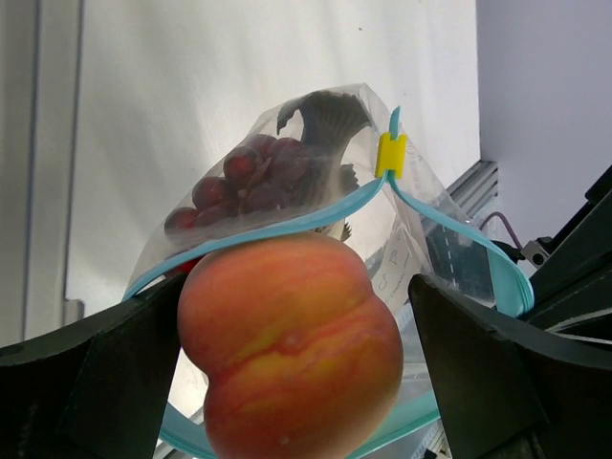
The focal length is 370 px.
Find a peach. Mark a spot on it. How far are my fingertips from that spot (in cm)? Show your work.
Where the fingertips would meet: pixel (302, 281), depth ≈ 14.9 cm
Peach: pixel (292, 337), depth ≈ 10.5 cm
Ahead = object depth − fingertip depth = 10.5 − 14.9 = -4.4 cm
Right of the fingertips ≈ -0.2 cm
Down from the fingertips ≈ 1.0 cm
Total distance = √(ahead² + right² + down²) = √((-4.4)² + (-0.2)² + 1.0²) = 4.5 cm
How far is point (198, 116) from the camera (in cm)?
30.8
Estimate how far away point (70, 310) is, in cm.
26.6
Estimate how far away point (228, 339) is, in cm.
10.4
